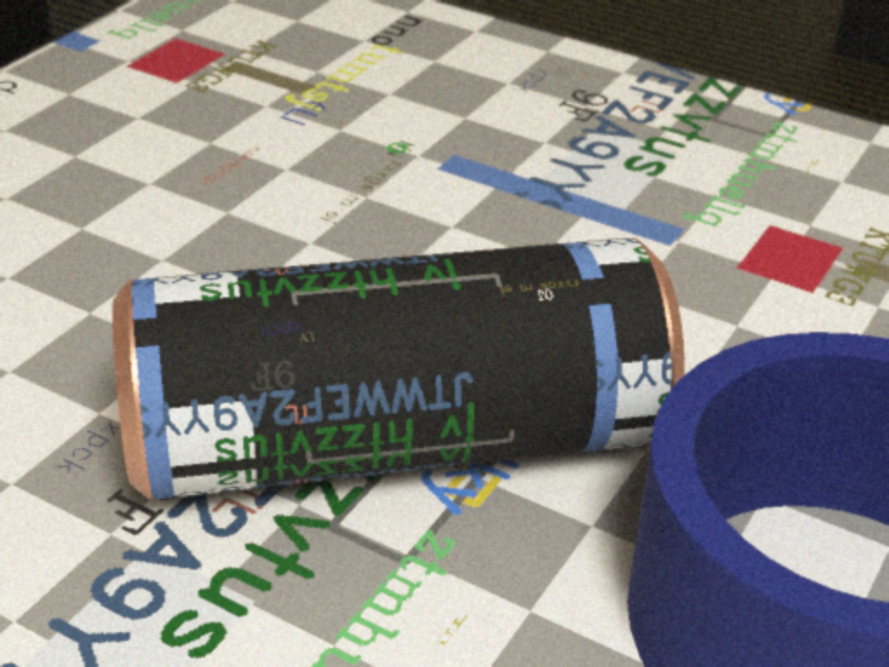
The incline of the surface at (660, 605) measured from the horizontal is 90°.
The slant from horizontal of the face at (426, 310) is 24°.
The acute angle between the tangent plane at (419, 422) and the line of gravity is 7°.
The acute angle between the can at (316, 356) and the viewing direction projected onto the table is 78°.
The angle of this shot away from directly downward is 53°.
